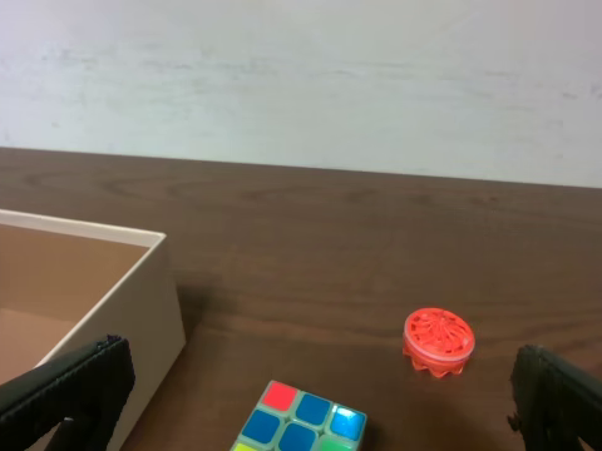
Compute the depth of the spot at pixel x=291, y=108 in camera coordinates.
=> 0.565 m.
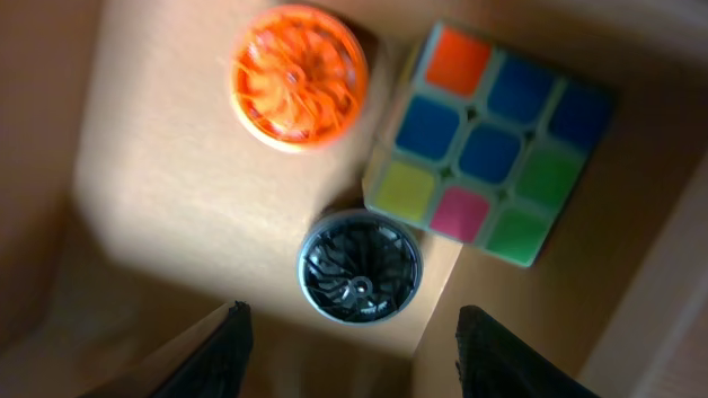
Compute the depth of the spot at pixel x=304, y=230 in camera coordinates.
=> 0.171 m.
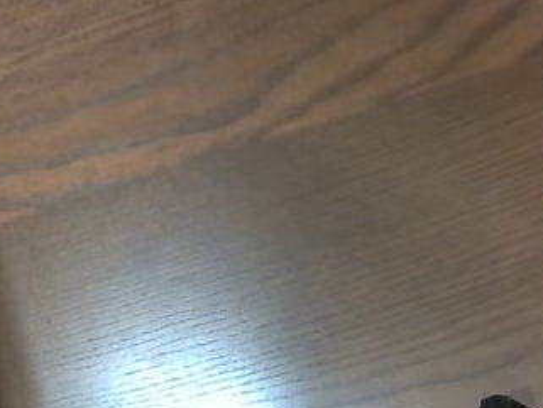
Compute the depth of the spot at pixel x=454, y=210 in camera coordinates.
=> 0.317 m.
